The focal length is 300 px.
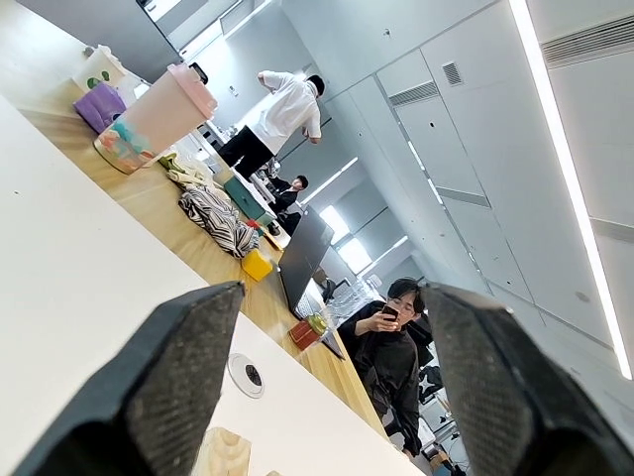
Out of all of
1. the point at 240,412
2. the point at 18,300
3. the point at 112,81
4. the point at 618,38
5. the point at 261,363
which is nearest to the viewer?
the point at 18,300

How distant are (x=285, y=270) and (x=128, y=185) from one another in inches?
18.84

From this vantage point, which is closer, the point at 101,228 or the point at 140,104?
the point at 101,228

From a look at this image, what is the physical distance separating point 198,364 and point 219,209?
622mm

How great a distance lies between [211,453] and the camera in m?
0.205

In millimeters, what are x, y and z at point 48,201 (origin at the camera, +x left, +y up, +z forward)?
(241, 52, 259)

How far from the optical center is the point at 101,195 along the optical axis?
33.4cm

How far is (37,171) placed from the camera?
0.272m

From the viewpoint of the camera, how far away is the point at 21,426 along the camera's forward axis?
0.140 m

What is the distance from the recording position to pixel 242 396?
31.0 cm

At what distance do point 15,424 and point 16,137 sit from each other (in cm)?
27.5

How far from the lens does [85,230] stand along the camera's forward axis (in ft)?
0.904

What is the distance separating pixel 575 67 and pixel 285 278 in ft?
6.843

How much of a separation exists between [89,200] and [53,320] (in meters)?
0.171

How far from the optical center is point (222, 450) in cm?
21.3

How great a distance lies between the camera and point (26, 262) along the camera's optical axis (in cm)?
20.3

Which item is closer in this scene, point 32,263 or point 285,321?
point 32,263

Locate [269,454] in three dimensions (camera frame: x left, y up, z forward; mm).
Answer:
(54, -183, 286)

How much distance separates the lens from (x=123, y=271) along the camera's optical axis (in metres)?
0.283

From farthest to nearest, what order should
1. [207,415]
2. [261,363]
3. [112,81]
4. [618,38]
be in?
[618,38], [112,81], [261,363], [207,415]

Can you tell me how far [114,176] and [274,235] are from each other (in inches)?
34.58

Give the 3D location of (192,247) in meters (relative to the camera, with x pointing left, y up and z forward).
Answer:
(0.221, 0.023, 0.495)

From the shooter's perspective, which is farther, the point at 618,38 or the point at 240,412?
the point at 618,38
